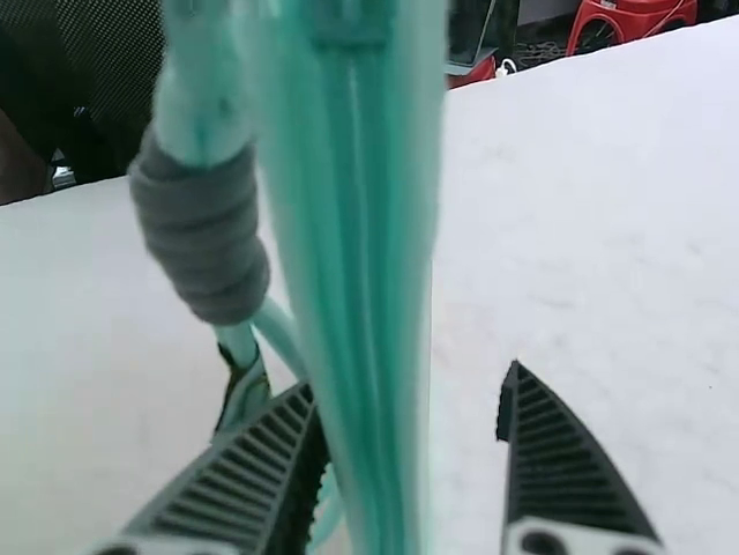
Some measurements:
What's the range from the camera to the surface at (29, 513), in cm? 25.0 cm
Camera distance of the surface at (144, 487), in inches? 9.8 in
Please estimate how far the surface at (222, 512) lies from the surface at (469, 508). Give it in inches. 6.2 in
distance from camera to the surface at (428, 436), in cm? 23.9 cm
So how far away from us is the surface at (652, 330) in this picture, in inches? 10.1 in
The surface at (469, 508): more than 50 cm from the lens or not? nope
